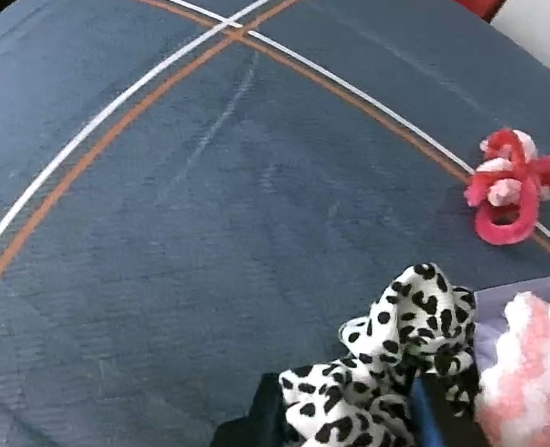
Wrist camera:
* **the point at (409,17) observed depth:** 222 millimetres.
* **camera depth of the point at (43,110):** 150 millimetres.
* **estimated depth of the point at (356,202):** 154 millimetres.
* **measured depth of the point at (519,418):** 104 millimetres.
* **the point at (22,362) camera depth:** 110 millimetres.
